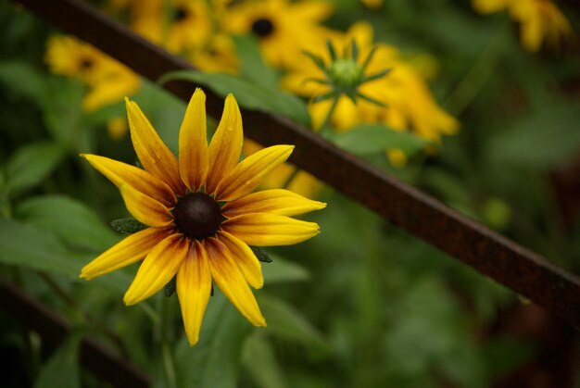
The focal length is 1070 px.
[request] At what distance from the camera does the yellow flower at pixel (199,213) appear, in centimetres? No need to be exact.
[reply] 38 cm
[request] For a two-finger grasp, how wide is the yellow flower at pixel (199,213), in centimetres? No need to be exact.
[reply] 9 cm
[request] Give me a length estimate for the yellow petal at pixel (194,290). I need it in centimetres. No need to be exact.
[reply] 4 cm
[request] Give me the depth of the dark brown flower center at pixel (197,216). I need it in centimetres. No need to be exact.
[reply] 38 cm
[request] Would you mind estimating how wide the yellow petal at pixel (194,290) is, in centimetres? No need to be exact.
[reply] 1 cm
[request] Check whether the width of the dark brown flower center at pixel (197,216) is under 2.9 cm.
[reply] yes
